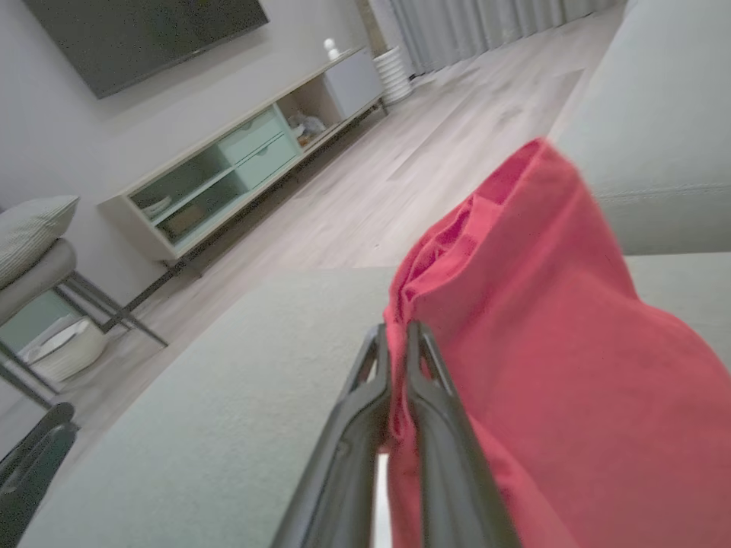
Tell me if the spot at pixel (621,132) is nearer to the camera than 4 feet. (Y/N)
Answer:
Y
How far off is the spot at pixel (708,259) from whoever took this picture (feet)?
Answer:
0.9 feet
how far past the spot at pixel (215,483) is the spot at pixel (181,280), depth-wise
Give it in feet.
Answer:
5.9 feet
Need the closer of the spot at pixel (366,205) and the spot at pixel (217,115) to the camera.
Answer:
the spot at pixel (366,205)
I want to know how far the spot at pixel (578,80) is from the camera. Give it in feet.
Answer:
5.7 feet
